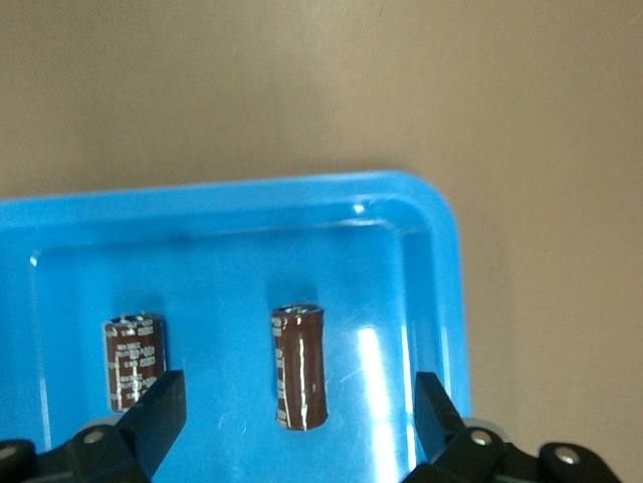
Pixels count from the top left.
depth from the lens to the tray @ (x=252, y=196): 19.5 cm
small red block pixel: small red block not found
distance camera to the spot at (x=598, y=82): 23.5 cm
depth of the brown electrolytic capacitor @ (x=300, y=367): 19.7 cm
